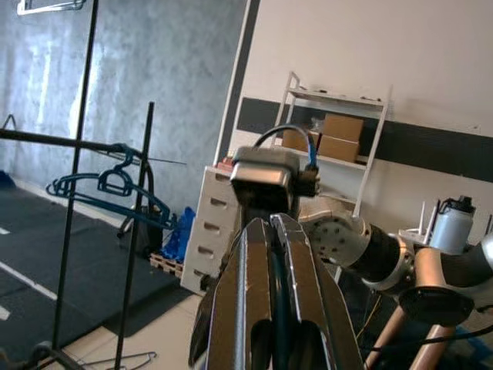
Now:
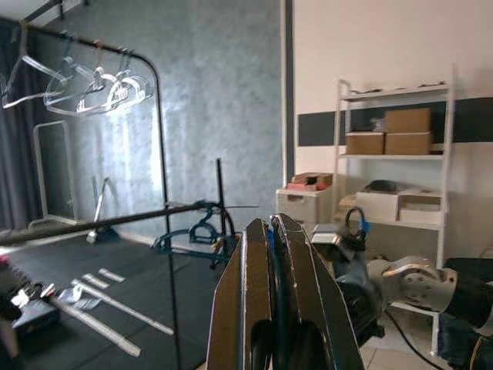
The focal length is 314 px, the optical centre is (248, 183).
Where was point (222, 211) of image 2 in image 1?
[143, 163]
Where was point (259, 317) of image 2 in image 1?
on the gripper
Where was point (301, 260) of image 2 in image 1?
on the gripper
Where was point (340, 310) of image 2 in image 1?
on the gripper
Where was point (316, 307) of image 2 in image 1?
on the gripper
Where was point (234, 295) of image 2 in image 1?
on the gripper
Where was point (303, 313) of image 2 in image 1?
on the gripper
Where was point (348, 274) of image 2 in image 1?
hidden
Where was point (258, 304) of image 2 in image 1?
on the gripper
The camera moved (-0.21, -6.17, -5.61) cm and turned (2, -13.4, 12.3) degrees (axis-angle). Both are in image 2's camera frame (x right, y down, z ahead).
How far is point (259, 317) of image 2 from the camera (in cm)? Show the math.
Match in image 1: it moves with the camera, so can't triangulate
Estimated depth: about 6.6 cm
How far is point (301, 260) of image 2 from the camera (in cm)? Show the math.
Match in image 1: it moves with the camera, so can't triangulate
Estimated depth: about 7.8 cm
